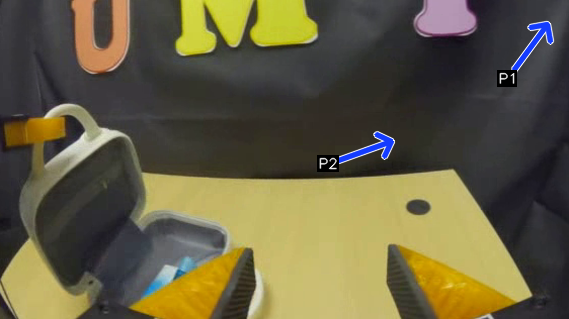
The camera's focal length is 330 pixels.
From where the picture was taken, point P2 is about 0.739 m away.
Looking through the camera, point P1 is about 0.535 m away.
